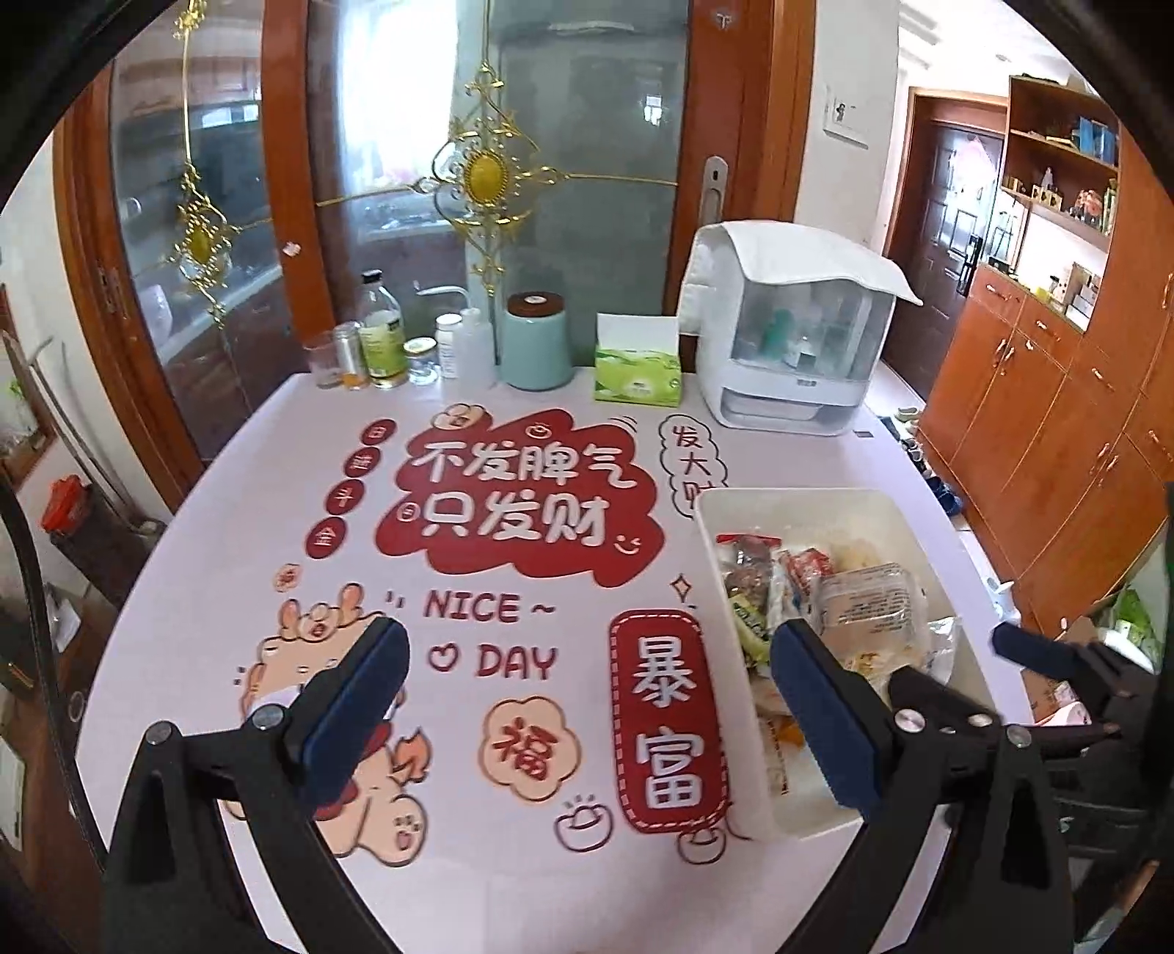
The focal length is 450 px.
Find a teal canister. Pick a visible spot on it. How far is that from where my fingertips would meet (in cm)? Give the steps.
Where the fingertips would meet: pixel (583, 615), depth ≈ 13.1 cm
Teal canister: pixel (536, 336), depth ≈ 62.4 cm
Ahead = object depth - fingertip depth = 62.4 - 13.1 = 49.3 cm
Right of the fingertips ≈ -7.0 cm
Down from the fingertips ≈ -26.9 cm
Straight-line distance = √(ahead² + right² + down²) = √(49.3² + (-7.0)² + (-26.9)²) = 56.6 cm
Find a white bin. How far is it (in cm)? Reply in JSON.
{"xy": [825, 518], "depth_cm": 44.5}
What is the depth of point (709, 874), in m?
0.24
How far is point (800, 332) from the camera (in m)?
0.54
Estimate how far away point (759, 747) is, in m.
0.24
